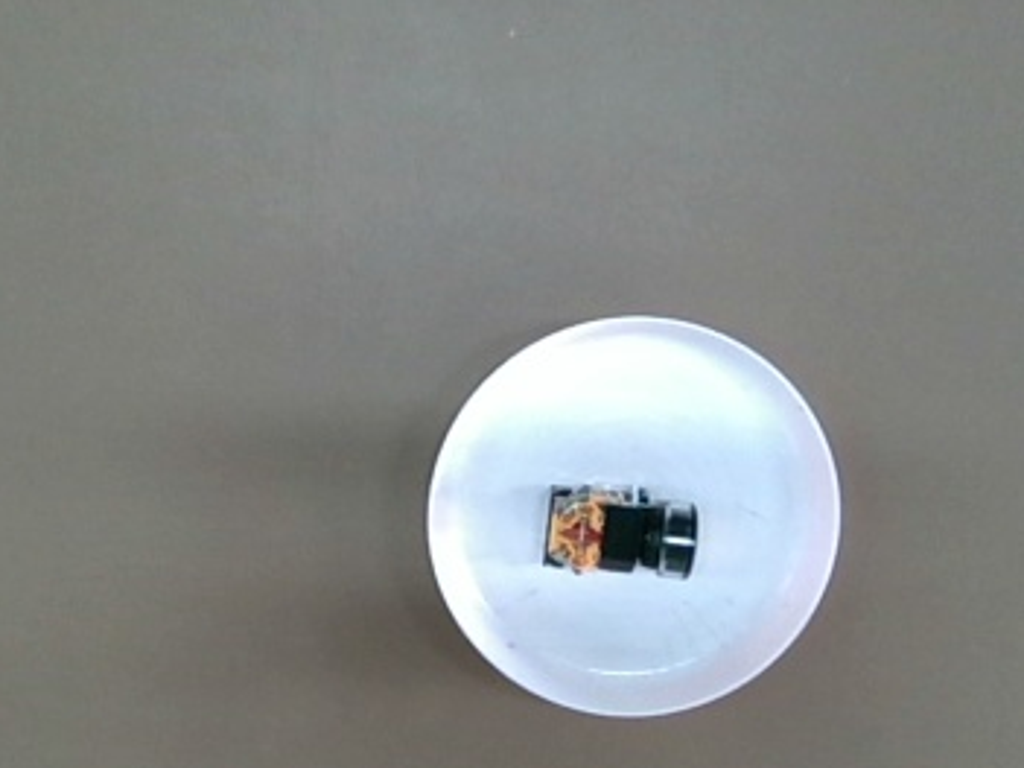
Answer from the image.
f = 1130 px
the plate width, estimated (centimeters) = 18.6
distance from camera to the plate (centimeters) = 51.3
